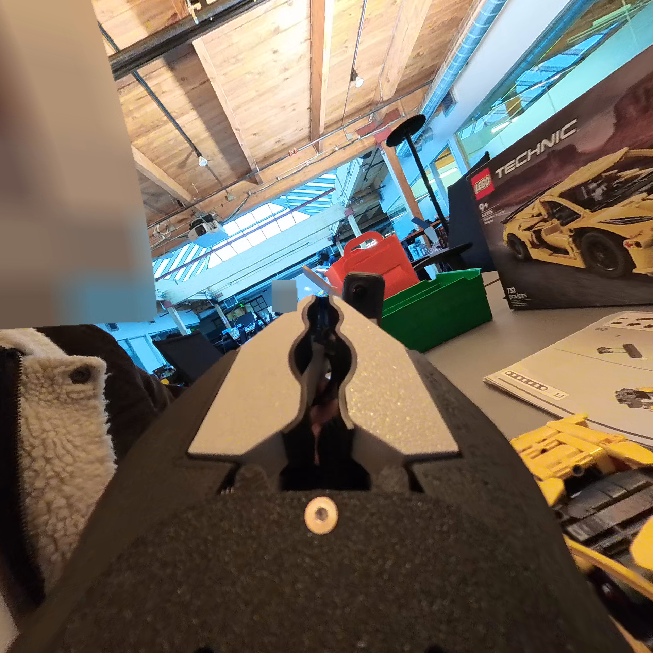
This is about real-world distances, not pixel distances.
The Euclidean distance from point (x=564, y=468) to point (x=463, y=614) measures 174 mm.
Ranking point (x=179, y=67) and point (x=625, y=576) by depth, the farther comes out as point (x=179, y=67).
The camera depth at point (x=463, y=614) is 39 mm.
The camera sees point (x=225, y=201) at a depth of 4876 mm.
